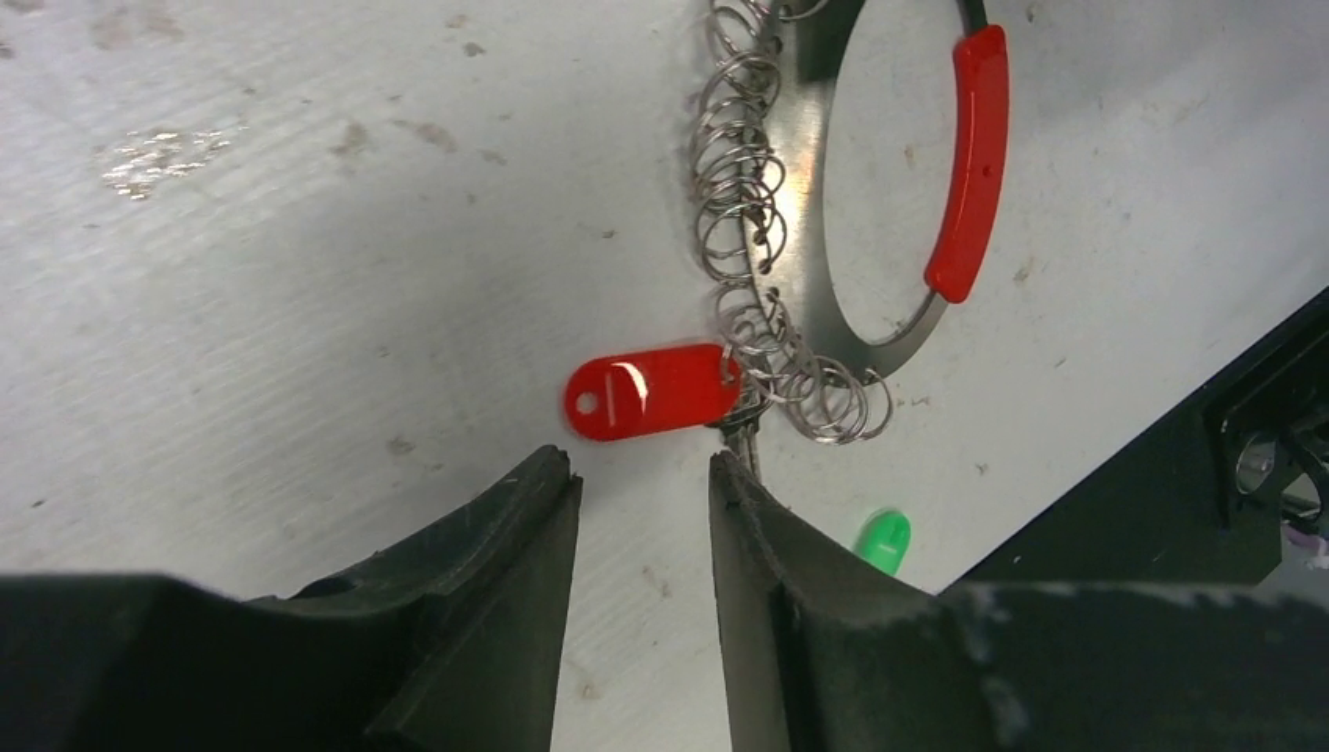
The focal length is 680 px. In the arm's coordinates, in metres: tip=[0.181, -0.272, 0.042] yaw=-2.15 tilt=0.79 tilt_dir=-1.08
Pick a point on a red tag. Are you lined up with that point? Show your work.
Red tag: at (651, 392)
Spot straight below the gripper: (593, 428)
Gap right in the picture ≈ 0.015 m
Gap up in the picture ≈ 0.008 m
Picture right, in the arm's axes = (cos(yaw), sin(yaw)) = (cos(-2.15), sin(-2.15)) = (-0.547, -0.837)
Picture up, in the arm's axes = (-sin(yaw), cos(yaw)) = (0.837, -0.547)
Move = gap right * picture right + gap up * picture up = 0.015 * (-0.547, -0.837) + 0.008 * (0.837, -0.547) = (-0.002, -0.017) m
New position = tip + move = (0.181, -0.272) + (-0.002, -0.017) = (0.179, -0.289) m
Distance to move = sqrt((-0.002)^2 + (-0.017)^2) = 0.017 m
Lined up (within 0.02 m)? 0.017 < 0.02, so yes
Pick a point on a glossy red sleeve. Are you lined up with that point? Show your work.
Glossy red sleeve: at (969, 157)
Spot straight below the gripper: (593, 428)
Gap right in the picture ≈ 0.124 m
Gap up in the picture ≈ 0.072 m
Picture right, in the arm's axes = (cos(yaw), sin(yaw)) = (cos(-2.15), sin(-2.15)) = (-0.547, -0.837)
Picture up, in the arm's axes = (-sin(yaw), cos(yaw)) = (0.837, -0.547)
Move = gap right * picture right + gap up * picture up = 0.124 * (-0.547, -0.837) + 0.072 * (0.837, -0.547) = (-0.008, -0.143) m
New position = tip + move = (0.181, -0.272) + (-0.008, -0.143) = (0.173, -0.415) m
Distance to move = sqrt((-0.008)^2 + (-0.143)^2) = 0.143 m
Lined up (within 0.02 m)? 0.143 >= 0.02, so no
